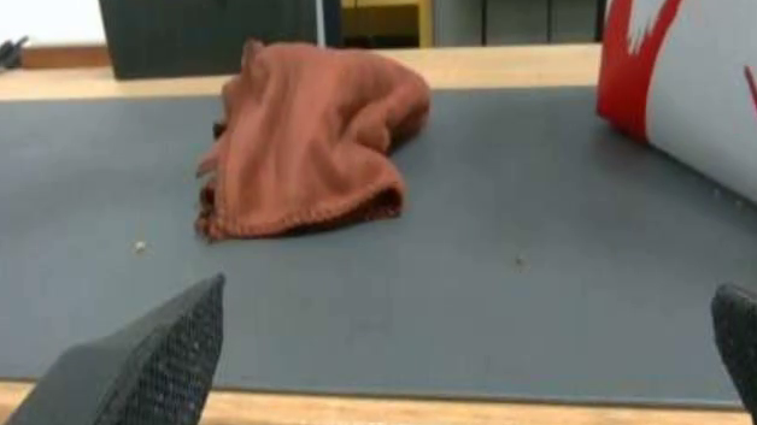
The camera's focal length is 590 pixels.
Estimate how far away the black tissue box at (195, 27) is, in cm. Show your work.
True size ≈ 23.8 cm
Edges: (105, 33), (315, 21)
Size in pixels = √((315 − 105)² + (33 − 21)²) = 210 px
Distance = focal length × true size ÷ size in pixels = 590 × 23.8 ÷ 210 = 66.9 cm
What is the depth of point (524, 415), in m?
0.164
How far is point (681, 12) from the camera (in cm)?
31.0
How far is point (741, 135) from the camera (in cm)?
27.6
